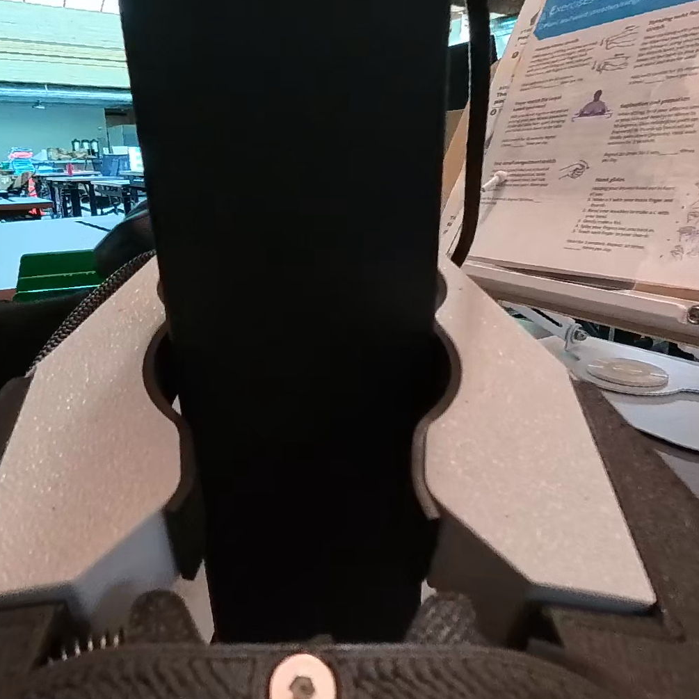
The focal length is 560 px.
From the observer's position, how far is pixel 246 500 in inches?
4.15

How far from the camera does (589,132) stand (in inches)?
17.24

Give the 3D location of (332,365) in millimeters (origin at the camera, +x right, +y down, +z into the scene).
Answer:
(-4, 2, 96)

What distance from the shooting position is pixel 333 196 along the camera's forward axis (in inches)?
3.27

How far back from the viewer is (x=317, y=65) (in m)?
0.074

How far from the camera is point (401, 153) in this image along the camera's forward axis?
0.082 meters

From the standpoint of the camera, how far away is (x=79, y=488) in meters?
0.071

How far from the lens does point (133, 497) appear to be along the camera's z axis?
0.071 m

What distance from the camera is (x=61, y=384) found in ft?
0.281

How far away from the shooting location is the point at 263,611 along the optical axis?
11.6cm

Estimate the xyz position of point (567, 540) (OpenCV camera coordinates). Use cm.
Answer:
(2.5, 2.2, 7.1)
